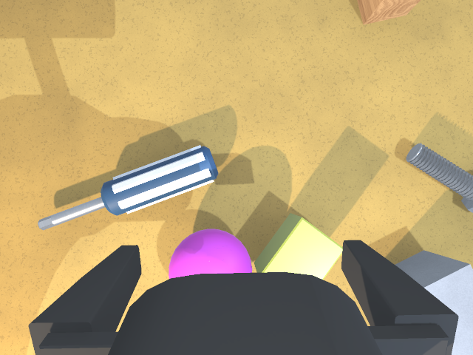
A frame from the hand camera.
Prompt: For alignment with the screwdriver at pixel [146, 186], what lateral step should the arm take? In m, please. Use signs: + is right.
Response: -0.06

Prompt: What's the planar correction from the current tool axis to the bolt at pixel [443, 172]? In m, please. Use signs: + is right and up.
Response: 0.14, 0.01

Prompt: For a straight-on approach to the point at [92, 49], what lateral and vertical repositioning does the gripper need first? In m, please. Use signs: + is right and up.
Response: -0.11, 0.09

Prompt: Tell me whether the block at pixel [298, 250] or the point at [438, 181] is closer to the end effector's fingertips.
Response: block at pixel [298, 250]

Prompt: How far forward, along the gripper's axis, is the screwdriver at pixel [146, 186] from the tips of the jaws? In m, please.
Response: 0.09

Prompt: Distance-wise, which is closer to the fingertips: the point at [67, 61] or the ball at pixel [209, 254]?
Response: ball at pixel [209, 254]

